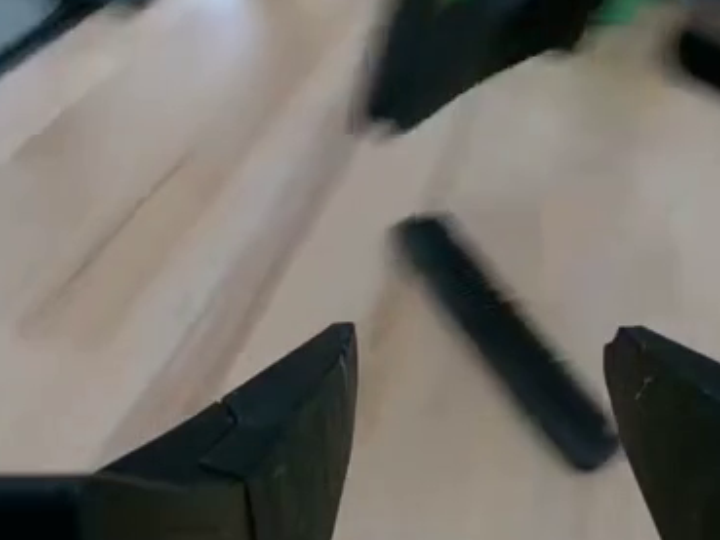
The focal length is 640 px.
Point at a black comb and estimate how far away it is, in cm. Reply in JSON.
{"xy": [521, 359], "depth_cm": 23.8}
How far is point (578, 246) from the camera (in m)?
0.287
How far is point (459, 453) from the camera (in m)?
0.210
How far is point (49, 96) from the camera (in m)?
0.320
